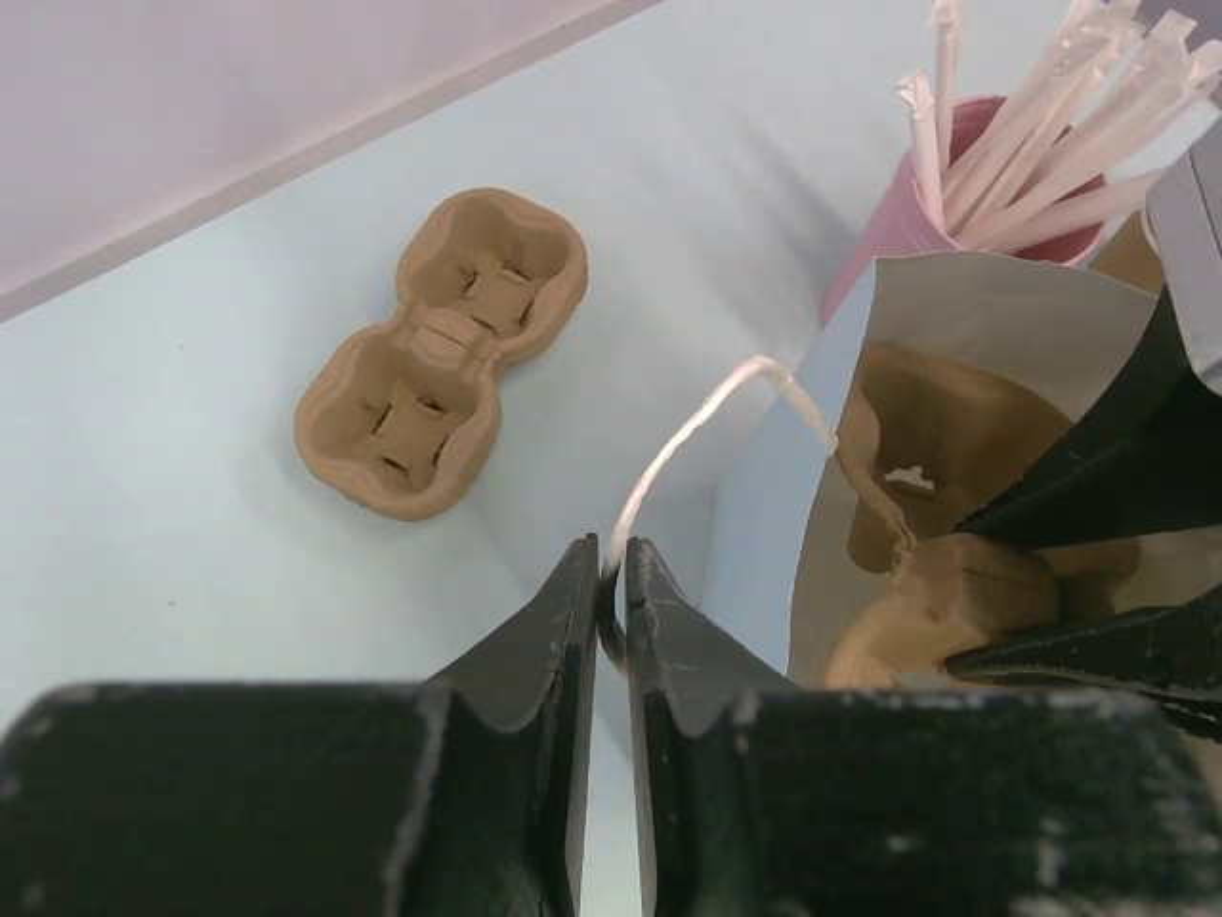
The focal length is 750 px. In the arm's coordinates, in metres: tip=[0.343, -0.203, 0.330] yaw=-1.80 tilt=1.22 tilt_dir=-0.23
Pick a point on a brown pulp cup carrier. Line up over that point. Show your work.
Brown pulp cup carrier: at (401, 415)
Going straight down, the gripper lands at: (608, 669)
Offset right in the picture ~ -0.130 m
Offset up in the picture ~ 0.152 m
Picture right, in the arm's axes = (cos(yaw), sin(yaw)) = (cos(-1.80), sin(-1.80)) = (-0.227, -0.974)
Picture up, in the arm's axes = (-sin(yaw), cos(yaw)) = (0.974, -0.227)
Move = offset right * picture right + offset up * picture up = -0.130 * (-0.227, -0.974) + 0.152 * (0.974, -0.227) = (0.178, 0.092) m
Target = tip + move = (0.343, -0.203) + (0.178, 0.092) = (0.521, -0.111) m
Distance to move = sqrt(0.178**2 + 0.092**2) = 0.200 m
Already lined up (within 0.02 m)? 0.200 >= 0.02, so no
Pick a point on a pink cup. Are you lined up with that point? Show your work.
Pink cup: at (898, 230)
Going straight down, the gripper lands at: (608, 669)
Offset right in the picture ~ 0.155 m
Offset up in the picture ~ 0.217 m
Picture right, in the arm's axes = (cos(yaw), sin(yaw)) = (cos(-1.80), sin(-1.80)) = (-0.227, -0.974)
Picture up, in the arm's axes = (-sin(yaw), cos(yaw)) = (0.974, -0.227)
Move = offset right * picture right + offset up * picture up = 0.155 * (-0.227, -0.974) + 0.217 * (0.974, -0.227) = (0.176, -0.200) m
Target = tip + move = (0.343, -0.203) + (0.176, -0.200) = (0.519, -0.403) m
Distance to move = sqrt(0.176**2 + (-0.200)**2) = 0.266 m
Lined up (within 0.02 m)? 0.266 >= 0.02, so no
